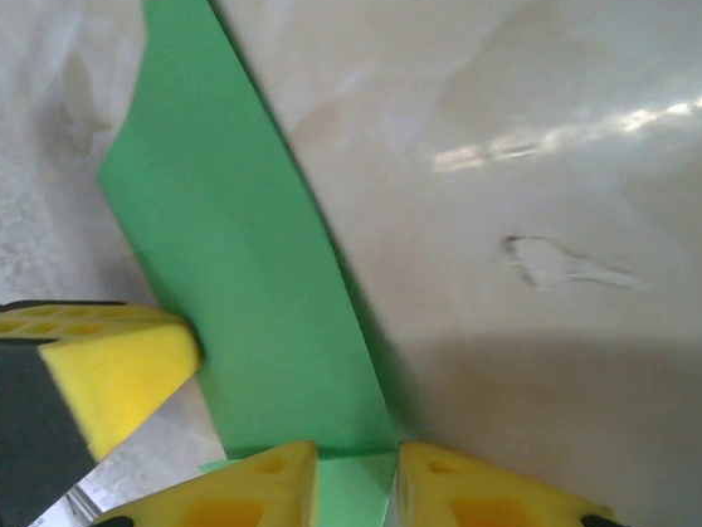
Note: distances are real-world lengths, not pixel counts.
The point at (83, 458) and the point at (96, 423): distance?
The point at (96, 423) lies at a distance from the point at (83, 458) of about 0.4 inches.
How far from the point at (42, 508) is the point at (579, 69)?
As the crow flies, the point at (579, 69) to the point at (42, 508) is 6.3 inches.
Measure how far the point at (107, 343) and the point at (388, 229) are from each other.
The direct distance between the point at (107, 343) and the point at (388, 229) works out to 3.6 inches.
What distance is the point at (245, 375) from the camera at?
The range from the camera to the point at (245, 375) is 5.4 inches.
